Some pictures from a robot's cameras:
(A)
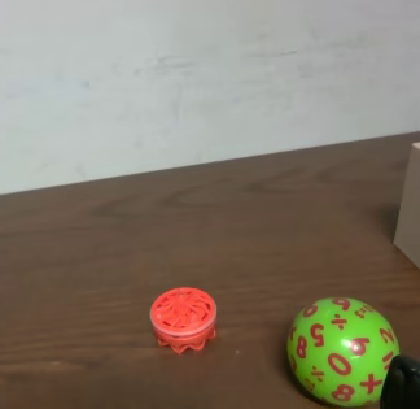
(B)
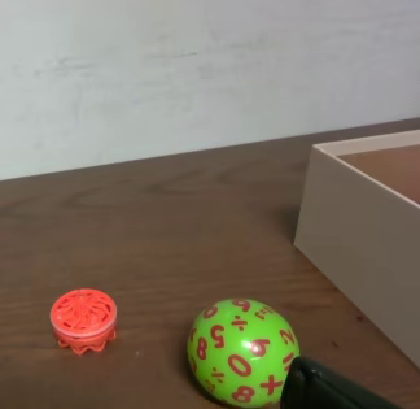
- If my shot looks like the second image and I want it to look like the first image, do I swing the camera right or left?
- left
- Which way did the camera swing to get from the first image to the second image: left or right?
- right
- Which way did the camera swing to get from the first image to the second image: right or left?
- right
